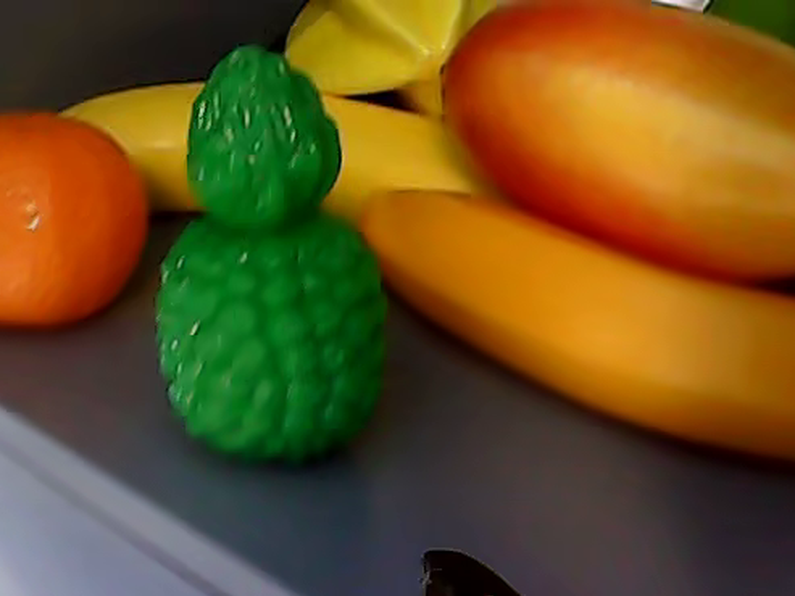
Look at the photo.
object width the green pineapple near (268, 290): 3.5 cm.
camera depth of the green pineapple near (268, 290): 16.9 cm.
